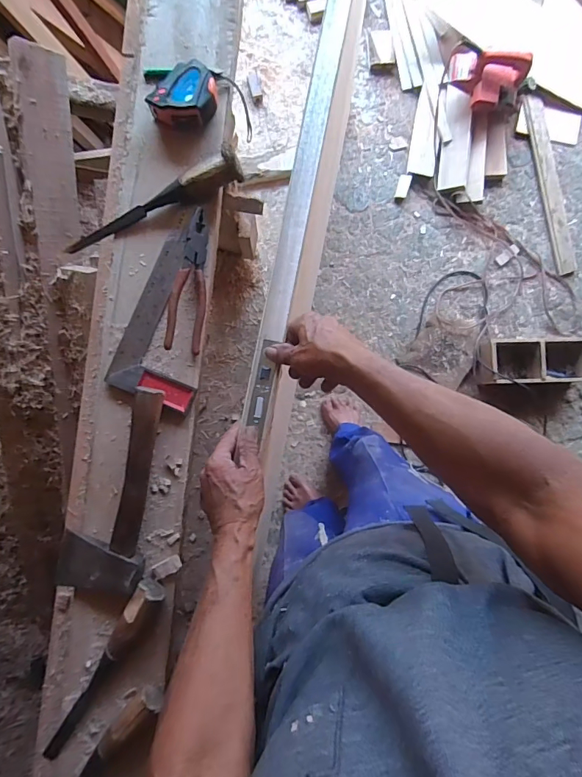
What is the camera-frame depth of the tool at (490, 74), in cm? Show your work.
Opposite edges: (447, 75), (528, 75)
Actual size parallel to the image plane ≈ 22.8 cm
Apparent size = 528 − 447 = 81 px
Focal length ≈ 430 px
Distance from the camera = focal length × actual size / apparent size = 430 × 22.8 / 81 = 121.0 cm
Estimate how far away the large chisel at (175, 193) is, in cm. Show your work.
Opposite edges: (67, 253), (232, 145)
Actual size parallel to the image plane ≈ 26.7 cm
Apparent size = √((232 − 67)² + (253 − 145)²) = 197 px
Distance from the camera = focal length × actual size / apparent size = 430 × 26.7 / 197 = 58.3 cm
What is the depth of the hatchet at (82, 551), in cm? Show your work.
Opposite edges: (139, 389), (104, 596)
Actual size parallel to the image plane ≈ 28.4 cm
Apparent size = √((139 − 104)² + (596 − 389)²) = 210 px
Distance from the camera = focal length × actual size / apparent size = 430 × 28.4 / 210 = 58.2 cm
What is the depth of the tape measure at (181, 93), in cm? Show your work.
Opposite edges: (145, 98), (217, 98)
Actual size parallel to the image plane ≈ 9.9 cm
Apparent size = 217 − 145 = 72 px
Distance from the camera = focal length × actual size / apparent size = 430 × 9.9 / 72 = 59.1 cm
